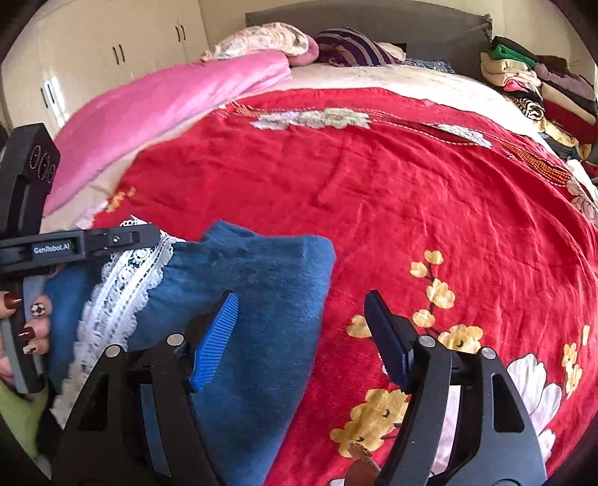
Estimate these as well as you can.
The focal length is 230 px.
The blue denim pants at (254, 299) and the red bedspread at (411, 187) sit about 17.7 centimeters from each other.
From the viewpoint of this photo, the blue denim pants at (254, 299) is 12.1 centimeters away.
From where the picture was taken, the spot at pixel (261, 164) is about 25.3 centimeters away.
